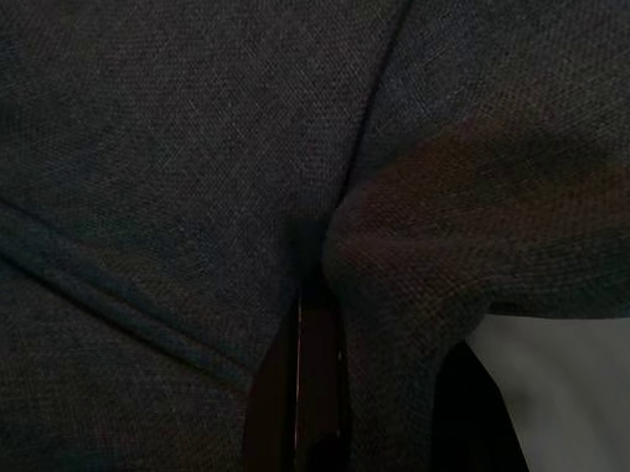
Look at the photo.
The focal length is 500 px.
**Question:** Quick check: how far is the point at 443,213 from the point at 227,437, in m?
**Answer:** 0.055 m

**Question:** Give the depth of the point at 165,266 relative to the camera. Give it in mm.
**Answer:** 97 mm

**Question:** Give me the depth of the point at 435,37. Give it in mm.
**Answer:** 83 mm

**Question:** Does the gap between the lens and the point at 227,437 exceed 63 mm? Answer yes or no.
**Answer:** Yes

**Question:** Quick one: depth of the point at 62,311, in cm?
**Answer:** 10.0 cm

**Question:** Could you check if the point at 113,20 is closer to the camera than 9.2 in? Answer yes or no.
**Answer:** Yes

